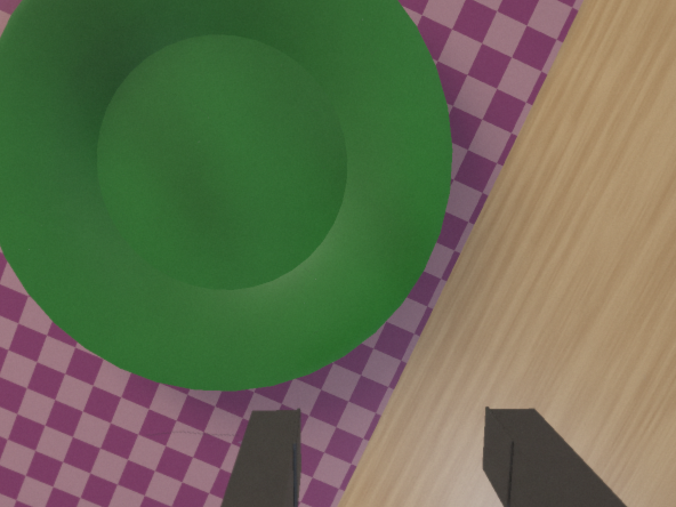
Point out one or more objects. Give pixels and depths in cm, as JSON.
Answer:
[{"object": "plate", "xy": [215, 167], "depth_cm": 16.7}]

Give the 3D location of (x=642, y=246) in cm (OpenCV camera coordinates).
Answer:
(12.6, -0.3, 17.7)

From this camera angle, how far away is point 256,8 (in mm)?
155

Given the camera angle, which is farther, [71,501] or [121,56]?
[71,501]

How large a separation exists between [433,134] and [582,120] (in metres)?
0.066

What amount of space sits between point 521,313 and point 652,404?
0.072 meters

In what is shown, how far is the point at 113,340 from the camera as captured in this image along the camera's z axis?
165 millimetres

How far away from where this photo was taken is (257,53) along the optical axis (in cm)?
16.1

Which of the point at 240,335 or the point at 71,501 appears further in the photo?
the point at 71,501

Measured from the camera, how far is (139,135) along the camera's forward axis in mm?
165

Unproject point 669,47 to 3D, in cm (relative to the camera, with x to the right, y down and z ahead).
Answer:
(13.0, -8.1, 16.7)

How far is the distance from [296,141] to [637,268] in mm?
151

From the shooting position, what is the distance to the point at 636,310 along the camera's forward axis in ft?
0.593

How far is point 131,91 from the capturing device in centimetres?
16.3

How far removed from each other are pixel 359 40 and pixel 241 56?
4.6 cm

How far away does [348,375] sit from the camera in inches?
7.18

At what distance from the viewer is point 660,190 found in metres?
0.174
